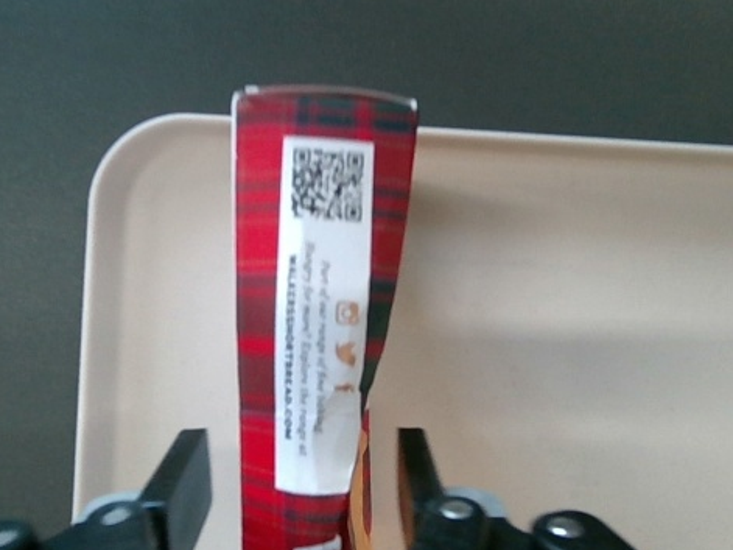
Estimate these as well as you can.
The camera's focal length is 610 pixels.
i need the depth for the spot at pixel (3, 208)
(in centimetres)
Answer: 21.8 cm
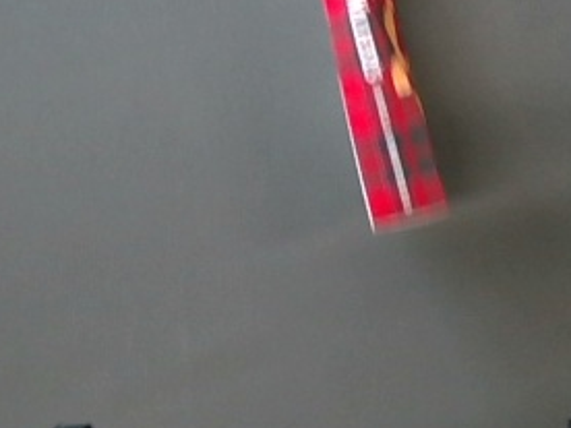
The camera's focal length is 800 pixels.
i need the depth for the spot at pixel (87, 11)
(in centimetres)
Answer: 50.7 cm
